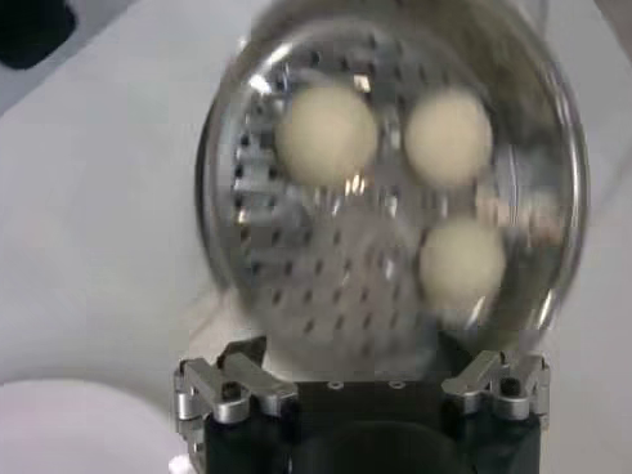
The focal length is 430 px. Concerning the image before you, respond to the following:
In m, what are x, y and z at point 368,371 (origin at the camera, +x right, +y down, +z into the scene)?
(0.043, 0.110, 0.342)

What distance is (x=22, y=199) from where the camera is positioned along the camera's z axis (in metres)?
0.402

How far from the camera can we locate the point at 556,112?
1.078 feet

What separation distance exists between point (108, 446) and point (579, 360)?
551mm

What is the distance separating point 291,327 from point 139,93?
0.288 metres

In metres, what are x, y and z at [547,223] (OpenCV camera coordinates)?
(0.199, -0.012, 0.353)

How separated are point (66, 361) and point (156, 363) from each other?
3.16 inches

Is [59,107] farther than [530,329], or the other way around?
[59,107]

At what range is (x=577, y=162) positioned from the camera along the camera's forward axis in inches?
13.00

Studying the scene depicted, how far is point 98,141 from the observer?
0.423 metres

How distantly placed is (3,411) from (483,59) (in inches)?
20.26

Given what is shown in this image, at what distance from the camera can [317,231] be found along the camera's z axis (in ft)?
1.086

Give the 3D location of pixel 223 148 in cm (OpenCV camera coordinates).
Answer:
(-6.3, -6.1, 29.7)

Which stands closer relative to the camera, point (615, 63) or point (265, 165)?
point (265, 165)

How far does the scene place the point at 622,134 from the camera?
638 millimetres

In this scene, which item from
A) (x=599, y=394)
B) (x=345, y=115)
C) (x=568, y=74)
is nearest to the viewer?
(x=345, y=115)

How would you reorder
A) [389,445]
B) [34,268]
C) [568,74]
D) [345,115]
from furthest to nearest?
[568,74]
[34,268]
[345,115]
[389,445]

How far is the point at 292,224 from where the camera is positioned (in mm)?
325

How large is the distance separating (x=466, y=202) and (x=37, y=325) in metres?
0.409

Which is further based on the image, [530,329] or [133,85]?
[133,85]

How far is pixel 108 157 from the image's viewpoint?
42.5 centimetres

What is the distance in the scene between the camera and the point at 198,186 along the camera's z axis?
0.289 m

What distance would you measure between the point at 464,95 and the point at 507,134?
0.077 meters
